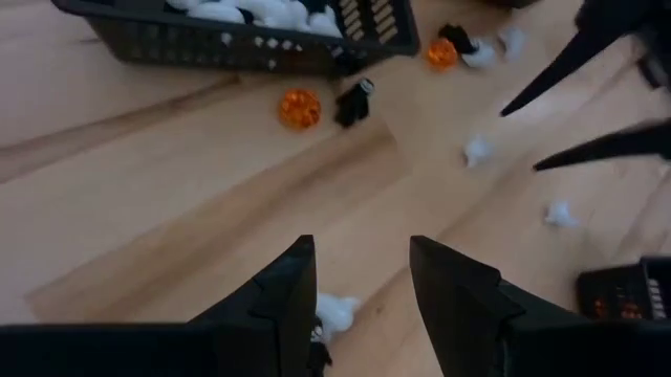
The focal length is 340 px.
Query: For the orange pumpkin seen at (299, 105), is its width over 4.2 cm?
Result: no
